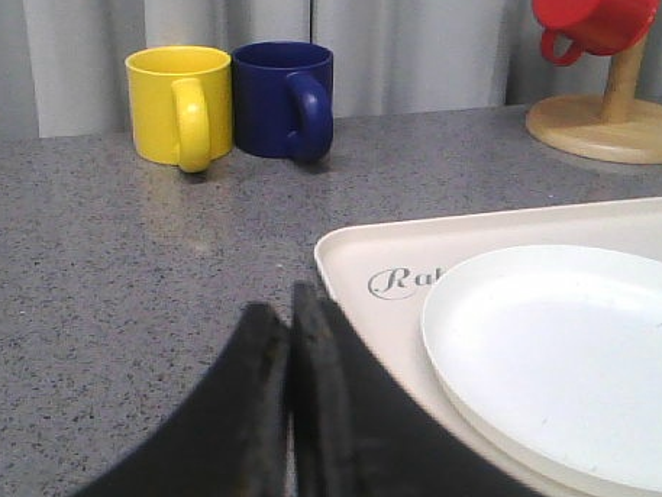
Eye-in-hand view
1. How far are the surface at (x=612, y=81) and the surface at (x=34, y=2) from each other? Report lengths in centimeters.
51.1
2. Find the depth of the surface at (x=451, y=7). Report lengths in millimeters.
668
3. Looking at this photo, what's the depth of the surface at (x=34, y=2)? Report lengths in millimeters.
580
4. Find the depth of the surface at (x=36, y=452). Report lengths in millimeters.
320
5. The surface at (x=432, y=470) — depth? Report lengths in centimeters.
7.2
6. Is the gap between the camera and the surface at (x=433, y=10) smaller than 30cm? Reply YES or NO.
NO.
